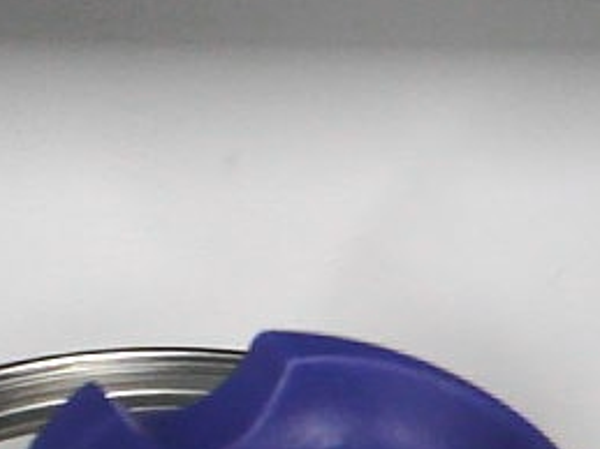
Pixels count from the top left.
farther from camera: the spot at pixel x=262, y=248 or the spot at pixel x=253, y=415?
The spot at pixel x=262, y=248
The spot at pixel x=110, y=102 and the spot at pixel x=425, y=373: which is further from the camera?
The spot at pixel x=110, y=102
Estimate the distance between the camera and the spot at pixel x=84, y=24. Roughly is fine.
276 mm
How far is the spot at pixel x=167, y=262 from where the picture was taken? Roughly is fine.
307 mm
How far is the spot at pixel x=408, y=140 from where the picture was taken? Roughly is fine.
309 mm
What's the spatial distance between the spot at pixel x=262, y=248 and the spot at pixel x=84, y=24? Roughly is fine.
77 mm
